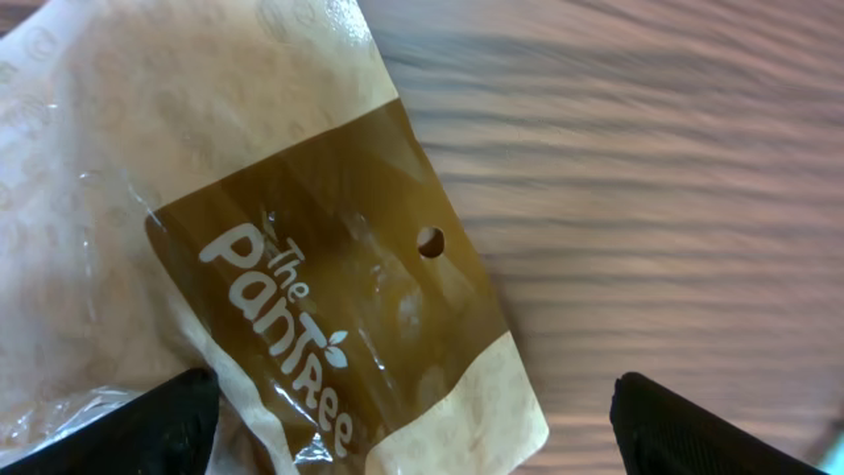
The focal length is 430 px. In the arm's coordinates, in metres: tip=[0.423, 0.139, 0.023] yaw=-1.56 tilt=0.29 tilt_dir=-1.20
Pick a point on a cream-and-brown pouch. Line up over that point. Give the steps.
Cream-and-brown pouch: pixel (220, 177)
Going straight down, the gripper lands at: (398, 346)
Gap right in the picture ≈ -0.038 m
Gap up in the picture ≈ 0.046 m
Picture right, in the arm's axes = (cos(yaw), sin(yaw)) = (cos(-1.56), sin(-1.56)) = (0.011, -1.000)
Picture up, in the arm's axes = (-sin(yaw), cos(yaw)) = (1.000, 0.011)
Move = gap right · picture right + gap up · picture up = -0.038 · (0.011, -1.000) + 0.046 · (1.000, 0.011) = (0.046, 0.039) m
Goal = tip + move = (0.423, 0.139) + (0.046, 0.039) = (0.469, 0.178) m
Distance to move = √(0.046² + 0.039²) = 0.060 m
Lined up before moving (within 0.02 m)? 0.060 ≥ 0.02, so no
